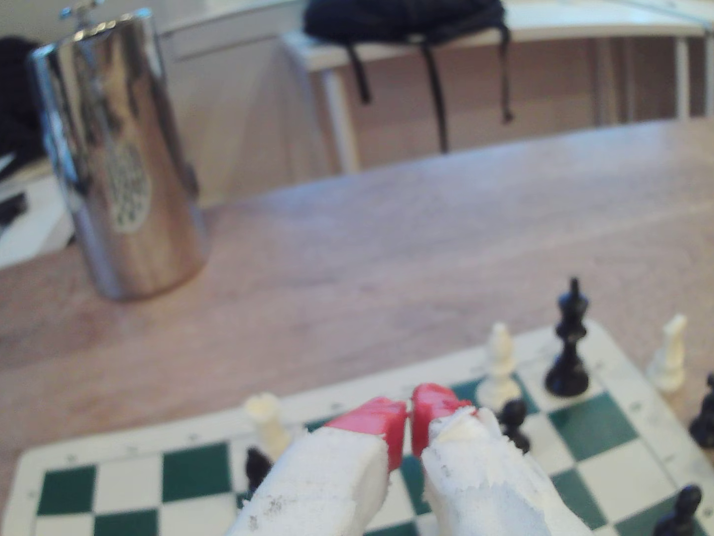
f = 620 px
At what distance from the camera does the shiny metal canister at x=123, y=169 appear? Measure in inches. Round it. Approximately 15 inches.
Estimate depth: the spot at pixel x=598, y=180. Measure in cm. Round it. The camera is 50 centimeters from the spot at pixel x=598, y=180.
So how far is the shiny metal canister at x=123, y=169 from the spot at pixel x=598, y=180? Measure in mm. 387 millimeters or so.
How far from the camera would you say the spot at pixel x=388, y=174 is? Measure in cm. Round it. Close to 57 centimeters.
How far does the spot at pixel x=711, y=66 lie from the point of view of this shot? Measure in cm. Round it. Close to 149 centimeters.
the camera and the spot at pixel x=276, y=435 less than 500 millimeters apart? Yes
